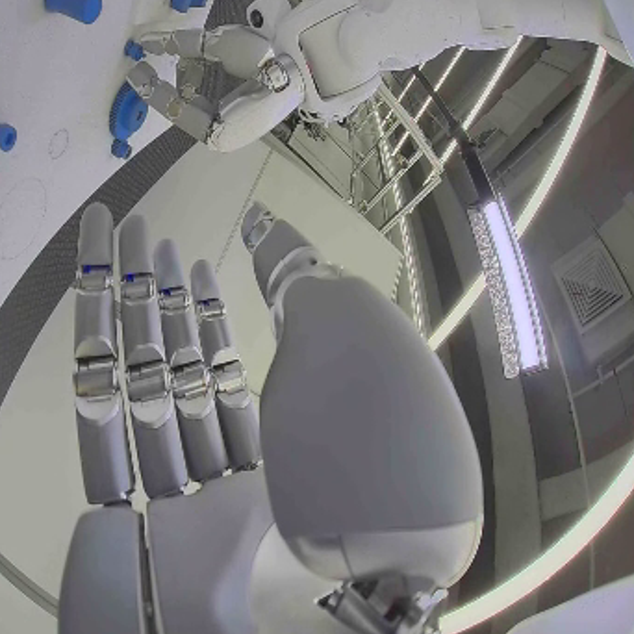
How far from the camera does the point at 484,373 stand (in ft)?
5.75

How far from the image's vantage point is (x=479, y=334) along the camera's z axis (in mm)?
1895

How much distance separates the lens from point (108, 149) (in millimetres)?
197

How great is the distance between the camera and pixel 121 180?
26.9cm

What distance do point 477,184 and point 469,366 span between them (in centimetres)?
165.8

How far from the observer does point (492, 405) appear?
5.306 feet

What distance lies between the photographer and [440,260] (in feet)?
7.96

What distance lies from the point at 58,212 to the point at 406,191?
3353 millimetres

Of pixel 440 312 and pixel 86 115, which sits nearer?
pixel 86 115

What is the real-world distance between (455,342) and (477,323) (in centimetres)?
23.9

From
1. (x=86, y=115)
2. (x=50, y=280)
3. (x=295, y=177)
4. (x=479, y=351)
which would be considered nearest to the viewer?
(x=86, y=115)

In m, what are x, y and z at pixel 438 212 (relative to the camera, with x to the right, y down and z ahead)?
(1.431, -0.956, 2.662)

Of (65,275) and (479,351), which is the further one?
(479,351)

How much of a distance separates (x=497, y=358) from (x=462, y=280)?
671mm

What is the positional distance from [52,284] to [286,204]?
47.33 inches

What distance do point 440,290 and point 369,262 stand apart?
1.29 metres

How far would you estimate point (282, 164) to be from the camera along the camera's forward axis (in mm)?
1292

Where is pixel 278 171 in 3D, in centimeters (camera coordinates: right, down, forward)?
(-19.7, -65.3, 129.5)

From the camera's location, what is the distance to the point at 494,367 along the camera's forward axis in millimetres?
1699

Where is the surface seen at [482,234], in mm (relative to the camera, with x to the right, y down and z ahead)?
(434, -167, 565)

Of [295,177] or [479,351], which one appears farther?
[479,351]

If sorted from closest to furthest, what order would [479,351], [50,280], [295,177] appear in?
1. [50,280]
2. [295,177]
3. [479,351]

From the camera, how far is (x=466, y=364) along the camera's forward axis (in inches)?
75.54
